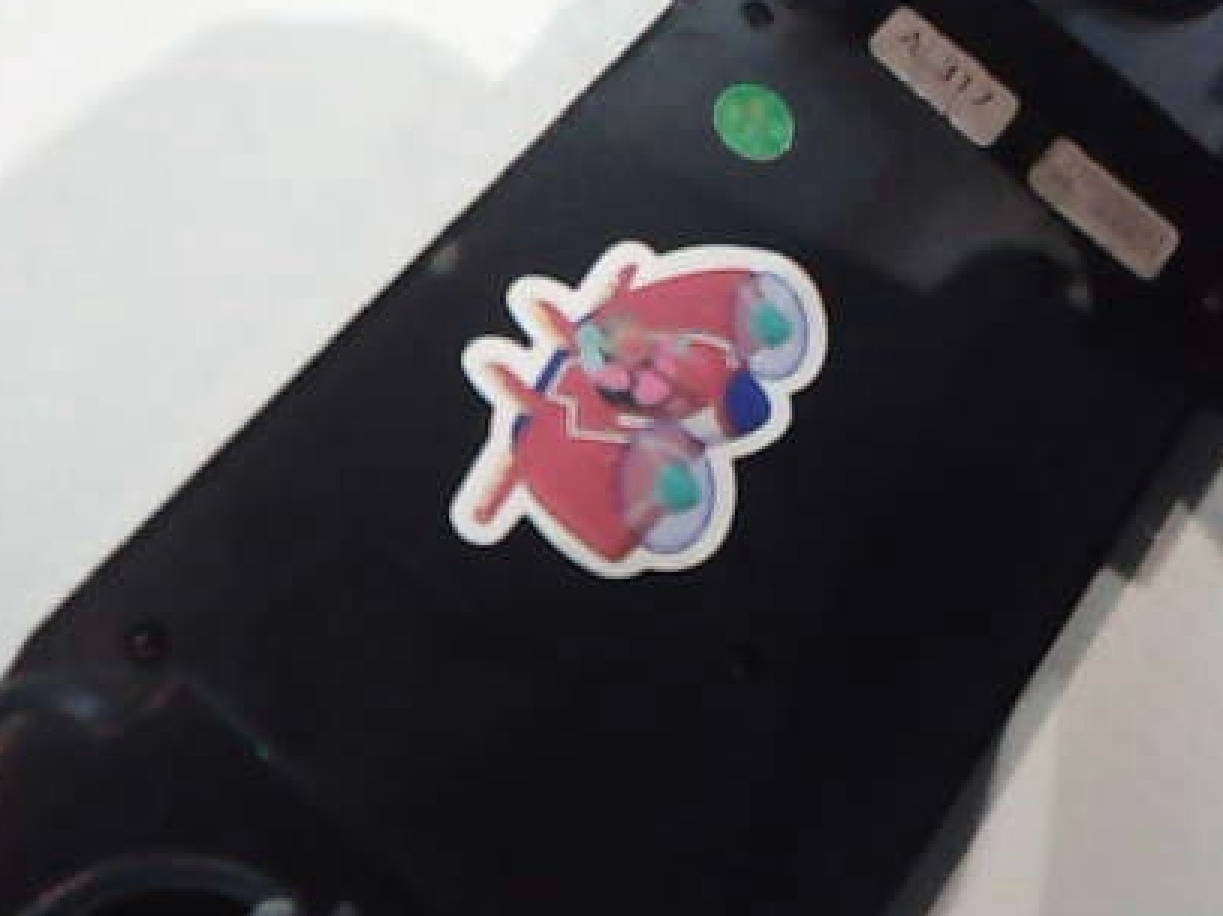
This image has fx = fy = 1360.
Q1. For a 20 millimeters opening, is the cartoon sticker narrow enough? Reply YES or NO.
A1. NO

